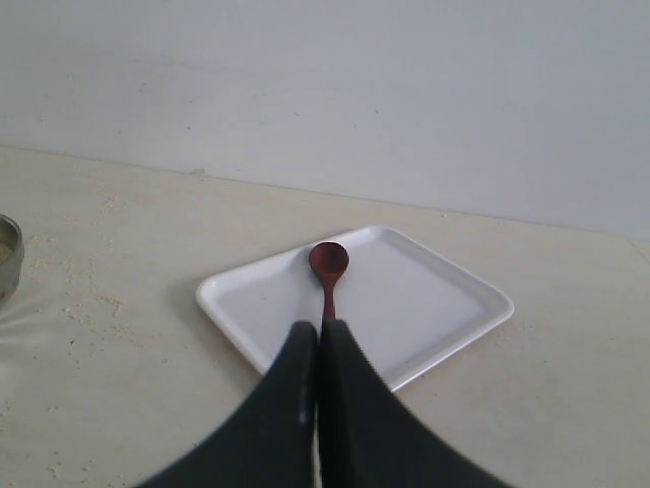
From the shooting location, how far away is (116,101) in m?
0.670

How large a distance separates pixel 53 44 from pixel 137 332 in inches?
17.17

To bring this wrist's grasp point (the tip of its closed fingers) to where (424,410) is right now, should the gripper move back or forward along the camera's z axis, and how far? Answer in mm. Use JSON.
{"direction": "forward", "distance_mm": 255}

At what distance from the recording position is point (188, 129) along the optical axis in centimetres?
67.8

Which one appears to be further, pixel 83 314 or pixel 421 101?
pixel 421 101

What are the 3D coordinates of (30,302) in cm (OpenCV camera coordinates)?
(-24.9, 6.8, 43.1)

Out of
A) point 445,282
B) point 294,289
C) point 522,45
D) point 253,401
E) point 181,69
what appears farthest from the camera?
point 181,69

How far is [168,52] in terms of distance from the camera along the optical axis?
0.631 metres

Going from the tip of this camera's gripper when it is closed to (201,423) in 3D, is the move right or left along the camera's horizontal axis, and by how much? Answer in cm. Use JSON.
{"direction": "left", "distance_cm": 8.1}

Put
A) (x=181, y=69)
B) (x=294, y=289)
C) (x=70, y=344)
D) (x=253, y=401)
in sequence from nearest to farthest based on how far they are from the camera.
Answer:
(x=253, y=401), (x=70, y=344), (x=294, y=289), (x=181, y=69)

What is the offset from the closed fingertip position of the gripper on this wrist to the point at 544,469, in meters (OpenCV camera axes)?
(0.151, 0.135, 0.223)

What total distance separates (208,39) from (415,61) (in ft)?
0.831

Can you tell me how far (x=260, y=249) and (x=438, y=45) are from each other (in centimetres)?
31.5

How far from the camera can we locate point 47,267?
47.6 cm

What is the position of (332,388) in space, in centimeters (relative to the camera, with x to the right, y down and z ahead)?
(0.2, 2.9, 8.8)

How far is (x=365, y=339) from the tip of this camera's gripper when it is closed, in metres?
0.325

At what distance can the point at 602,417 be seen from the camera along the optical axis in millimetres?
391

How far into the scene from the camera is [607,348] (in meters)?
0.469

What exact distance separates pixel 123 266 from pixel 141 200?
5.88 inches

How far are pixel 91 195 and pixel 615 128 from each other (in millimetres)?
644

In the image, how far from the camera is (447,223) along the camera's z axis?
0.667 metres

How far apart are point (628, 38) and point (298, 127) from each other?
0.393 metres

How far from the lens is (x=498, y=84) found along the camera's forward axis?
0.603 metres

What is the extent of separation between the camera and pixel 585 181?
2.135ft

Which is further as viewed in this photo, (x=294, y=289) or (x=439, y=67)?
(x=439, y=67)

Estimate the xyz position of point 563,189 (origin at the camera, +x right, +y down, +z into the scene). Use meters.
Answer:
(0.314, -0.043, 0.660)
